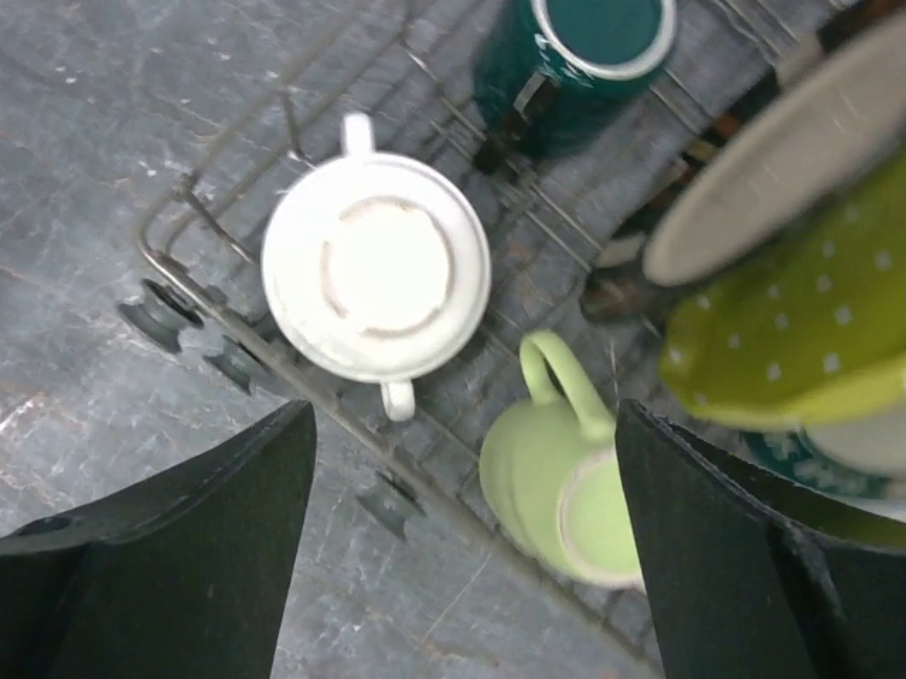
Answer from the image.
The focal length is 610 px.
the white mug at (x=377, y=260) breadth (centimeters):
10.6
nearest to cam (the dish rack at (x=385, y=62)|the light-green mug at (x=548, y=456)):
light-green mug
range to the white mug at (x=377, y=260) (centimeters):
27.2
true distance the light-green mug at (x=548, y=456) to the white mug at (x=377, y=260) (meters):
0.113
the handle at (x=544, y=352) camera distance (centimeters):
29.1
